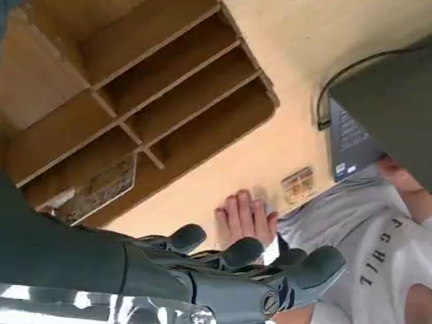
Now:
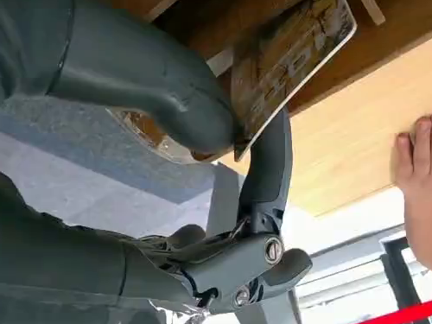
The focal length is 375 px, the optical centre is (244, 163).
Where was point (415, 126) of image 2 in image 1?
[226, 203]
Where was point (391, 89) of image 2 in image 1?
[202, 178]
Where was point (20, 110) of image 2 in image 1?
out of view
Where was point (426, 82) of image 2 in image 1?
[226, 173]
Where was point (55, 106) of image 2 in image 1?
out of view
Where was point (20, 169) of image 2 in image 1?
out of view
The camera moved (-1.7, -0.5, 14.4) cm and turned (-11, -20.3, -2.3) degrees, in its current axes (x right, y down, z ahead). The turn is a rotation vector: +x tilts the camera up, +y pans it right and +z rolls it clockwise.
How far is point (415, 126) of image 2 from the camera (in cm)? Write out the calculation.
Same point in image 1: (226, 203)
Lens distortion: small
Corrected for the turn = (226, 203) rotated by (11, 20.3, 2.3) degrees = (363, 132)
Parallax in x = 363 - 415 = -52 px
Pixels from centre = 363 - 244 = 119 px
Depth = (focal length · move right - pixels from centre · move ahead) / parallax = (375 · (-1.7) - 119 · 14.4) / (-52) = (-637.5 - 1713.6) / (-52) = -2351.1 / (-52) = 45.2 cm
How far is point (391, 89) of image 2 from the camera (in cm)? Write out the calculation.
Same point in image 1: (202, 178)
Lens distortion: small
Corrected for the turn = (202, 178) rotated by (11, 20.3, 2.3) degrees = (338, 105)
Parallax in x = 338 - 391 = -53 px
Pixels from centre = 338 - 244 = 94 px
Depth = (focal length · move right - pixels from centre · move ahead) / parallax = (375 · (-1.7) - 94 · 14.4) / (-53) = (-637.5 - 1353.6) / (-53) = -1991.1 / (-53) = 37.6 cm
